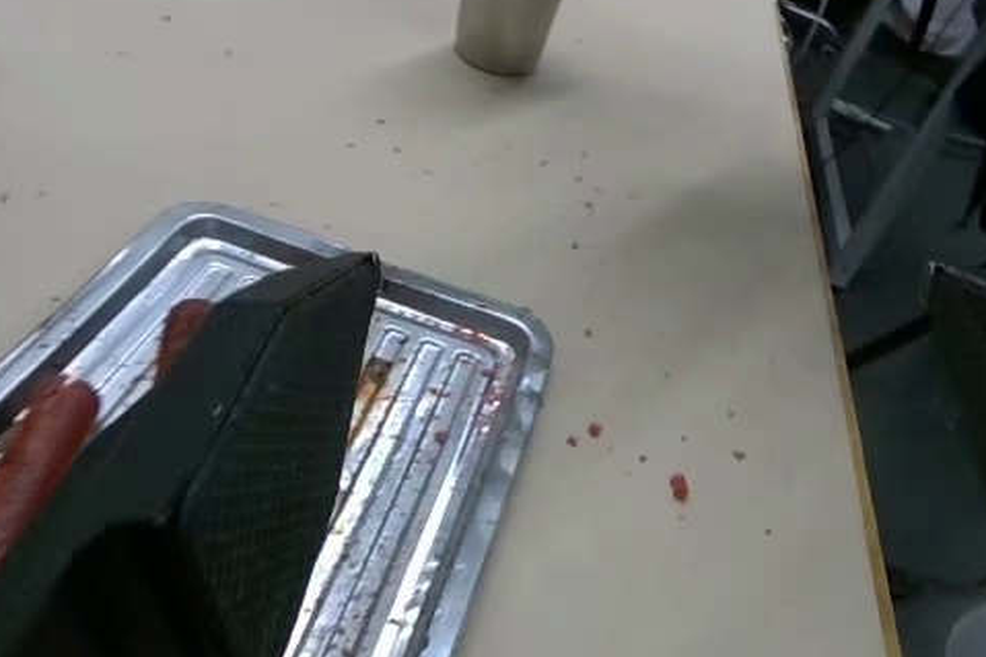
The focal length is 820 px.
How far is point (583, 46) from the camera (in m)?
0.485
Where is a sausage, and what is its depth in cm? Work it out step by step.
Pixel: (184, 309)
Endpoints: (156, 367), (197, 300)
Span in the image = √((197 − 156)² + (367 − 300)²) = 79 px
Actual span ≈ 2.4 cm
Depth = focal length × actual span / span in the image = 820 × 2.4 / 79 = 24.9 cm
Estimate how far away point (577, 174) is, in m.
0.377
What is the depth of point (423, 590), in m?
0.202
